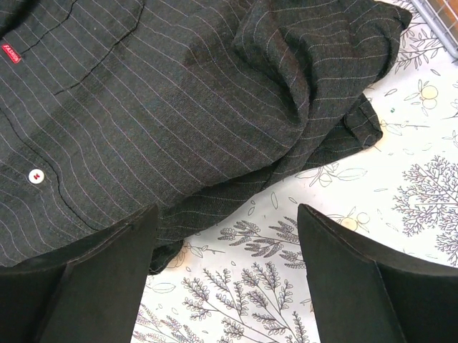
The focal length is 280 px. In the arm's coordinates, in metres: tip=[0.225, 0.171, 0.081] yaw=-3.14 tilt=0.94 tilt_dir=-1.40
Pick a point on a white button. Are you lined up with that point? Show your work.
White button: pixel (37, 175)
Going straight down, the gripper lands at: (240, 206)
Offset right in the image ≈ -0.159 m
Offset up in the image ≈ 0.021 m
Image right, in the arm's axes = (cos(yaw), sin(yaw)) = (cos(-3.14), sin(-3.14)) = (-1.000, -0.002)
Image up, in the arm's axes = (-sin(yaw), cos(yaw)) = (0.002, -1.000)
Move = offset right · image right + offset up · image up = -0.159 · (-1.000, -0.002) + 0.021 · (0.002, -1.000) = (0.159, -0.021) m
New position = tip + move = (0.225, 0.171) + (0.159, -0.021) = (0.384, 0.150) m
Distance to move = √(0.159² + (-0.021)²) = 0.160 m
Lined up (within 0.02 m)? 0.160 ≥ 0.02, so no
